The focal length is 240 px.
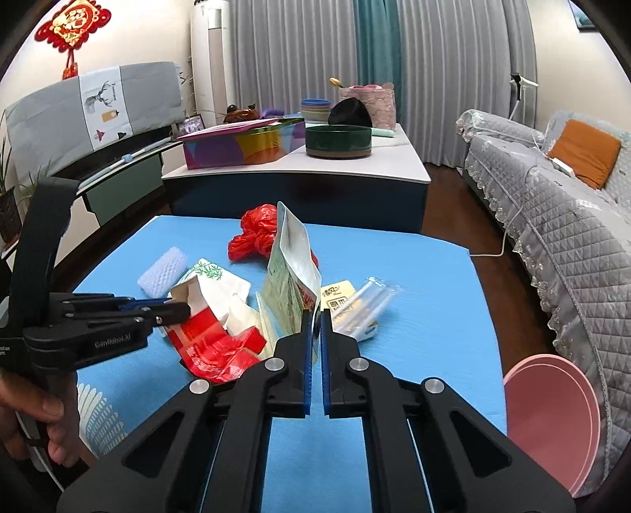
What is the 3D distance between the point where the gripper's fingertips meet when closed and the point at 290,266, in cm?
3.6

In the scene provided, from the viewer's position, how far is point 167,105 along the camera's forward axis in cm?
126.0

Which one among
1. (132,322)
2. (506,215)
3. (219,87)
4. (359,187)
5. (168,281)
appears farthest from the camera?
(219,87)

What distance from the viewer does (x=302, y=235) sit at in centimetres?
14.1

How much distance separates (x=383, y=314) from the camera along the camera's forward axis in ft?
0.88

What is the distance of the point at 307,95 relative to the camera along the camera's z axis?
6.074ft

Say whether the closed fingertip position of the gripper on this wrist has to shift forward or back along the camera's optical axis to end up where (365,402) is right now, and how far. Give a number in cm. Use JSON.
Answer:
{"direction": "back", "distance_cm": 6.5}

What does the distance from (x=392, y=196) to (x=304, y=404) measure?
37.1 centimetres

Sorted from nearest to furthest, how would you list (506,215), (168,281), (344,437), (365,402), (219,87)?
(365,402)
(344,437)
(168,281)
(506,215)
(219,87)

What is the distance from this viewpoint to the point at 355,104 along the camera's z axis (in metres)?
0.67

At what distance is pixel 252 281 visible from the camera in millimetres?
328

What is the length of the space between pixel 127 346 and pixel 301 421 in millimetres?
152

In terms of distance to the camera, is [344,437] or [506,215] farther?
[506,215]

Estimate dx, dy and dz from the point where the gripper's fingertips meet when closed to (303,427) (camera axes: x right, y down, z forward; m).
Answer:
(-0.011, 0.108, 0.042)

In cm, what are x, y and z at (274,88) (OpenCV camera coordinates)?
(-38.3, -160.8, 185.1)

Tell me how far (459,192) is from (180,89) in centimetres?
219.2

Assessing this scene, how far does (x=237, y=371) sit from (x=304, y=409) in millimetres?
117

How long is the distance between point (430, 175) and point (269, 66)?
1.77 m

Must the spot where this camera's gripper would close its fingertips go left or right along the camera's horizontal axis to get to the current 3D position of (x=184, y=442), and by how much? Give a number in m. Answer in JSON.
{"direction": "left", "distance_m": 0.035}

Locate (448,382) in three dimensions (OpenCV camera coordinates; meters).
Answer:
(0.131, 0.121, 0.190)

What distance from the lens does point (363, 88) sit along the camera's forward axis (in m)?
0.74

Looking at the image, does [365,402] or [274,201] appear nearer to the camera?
[365,402]

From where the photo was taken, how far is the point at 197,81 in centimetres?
148.4

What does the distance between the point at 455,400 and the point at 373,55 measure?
2264 millimetres

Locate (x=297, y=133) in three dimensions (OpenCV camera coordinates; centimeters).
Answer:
(-4.5, -30.9, 54.1)

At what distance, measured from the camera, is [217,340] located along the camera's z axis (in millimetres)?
181

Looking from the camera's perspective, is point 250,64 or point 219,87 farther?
point 250,64
